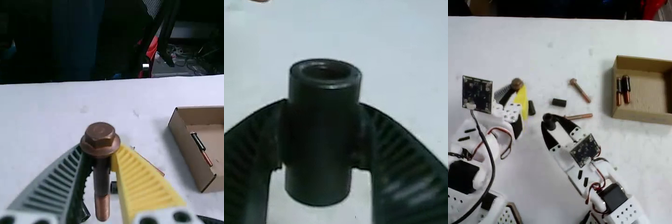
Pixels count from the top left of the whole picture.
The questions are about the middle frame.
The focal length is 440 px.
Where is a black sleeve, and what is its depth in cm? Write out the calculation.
Pixel: (325, 131)
Endpoints: (309, 204), (332, 59)
Size in the image = √((332 − 309)² + (204 − 59)²) = 147 px
Real size ≈ 4.1 cm
Distance = focal length × real size / size in the image = 440 × 4.1 / 147 = 12.3 cm
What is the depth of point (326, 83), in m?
0.115
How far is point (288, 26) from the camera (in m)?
0.389
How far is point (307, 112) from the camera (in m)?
0.117
